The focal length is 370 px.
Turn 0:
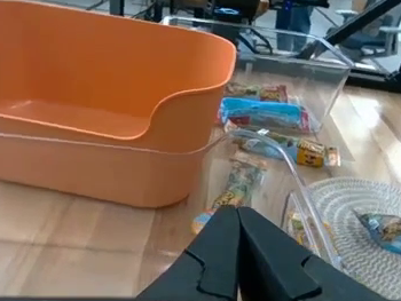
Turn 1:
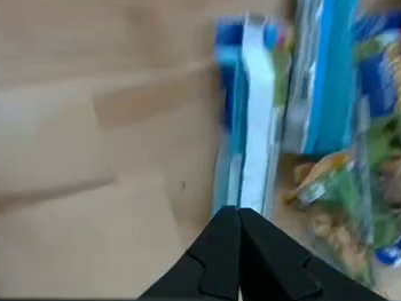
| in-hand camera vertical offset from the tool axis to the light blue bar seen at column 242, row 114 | up: 19mm |
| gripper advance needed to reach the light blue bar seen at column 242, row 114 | 67mm |
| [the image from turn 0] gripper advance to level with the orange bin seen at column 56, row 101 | 357mm |
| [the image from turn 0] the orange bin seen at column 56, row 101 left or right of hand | left |
